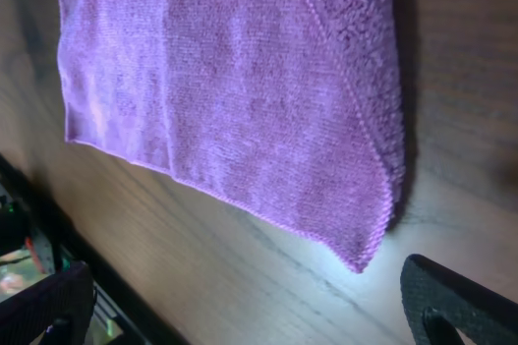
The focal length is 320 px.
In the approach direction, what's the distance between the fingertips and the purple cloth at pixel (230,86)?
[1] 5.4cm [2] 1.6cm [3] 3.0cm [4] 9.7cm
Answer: [4]
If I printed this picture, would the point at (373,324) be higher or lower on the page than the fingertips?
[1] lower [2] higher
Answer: [1]
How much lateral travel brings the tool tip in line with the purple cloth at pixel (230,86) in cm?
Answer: left 0.5cm
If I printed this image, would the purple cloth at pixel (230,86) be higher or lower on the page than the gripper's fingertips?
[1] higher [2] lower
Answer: [1]
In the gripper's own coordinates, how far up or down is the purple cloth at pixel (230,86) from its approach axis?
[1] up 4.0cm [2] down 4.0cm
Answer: [1]
